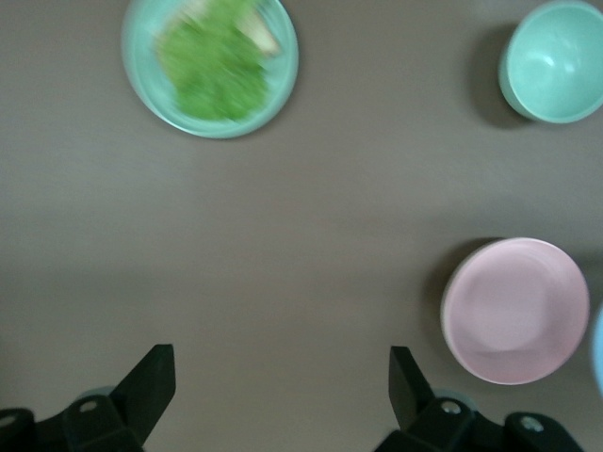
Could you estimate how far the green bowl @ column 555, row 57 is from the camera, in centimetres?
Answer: 45.9 cm.
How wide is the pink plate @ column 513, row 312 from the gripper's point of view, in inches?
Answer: 8.2 in.
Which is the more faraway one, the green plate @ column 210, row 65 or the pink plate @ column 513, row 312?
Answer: The pink plate.
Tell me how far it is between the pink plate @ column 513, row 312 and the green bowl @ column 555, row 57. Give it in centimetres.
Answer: 33.6 cm.
